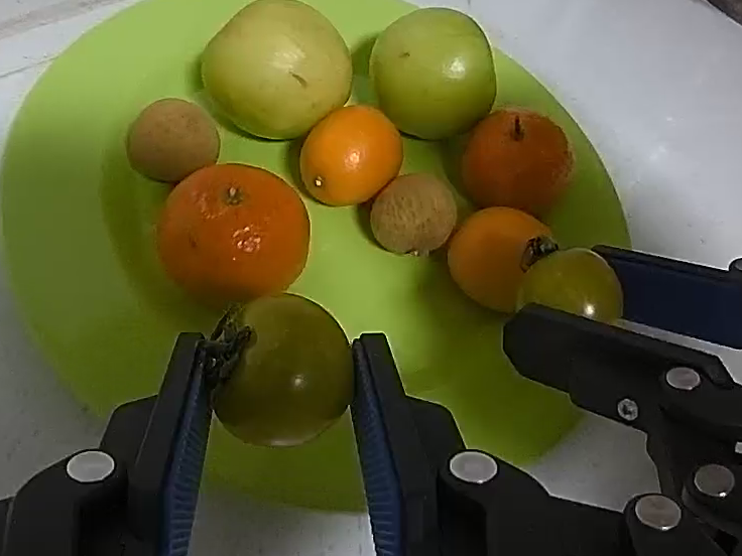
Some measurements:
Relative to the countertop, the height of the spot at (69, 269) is 17 mm.
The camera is 168 mm above the countertop.
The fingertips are 46 mm off the countertop.
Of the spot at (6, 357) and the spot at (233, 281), the spot at (233, 281) is higher.
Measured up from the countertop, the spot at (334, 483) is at 18 mm.
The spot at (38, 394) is 0 mm above the countertop.
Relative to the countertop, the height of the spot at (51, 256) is 18 mm.
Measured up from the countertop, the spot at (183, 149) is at 24 mm.
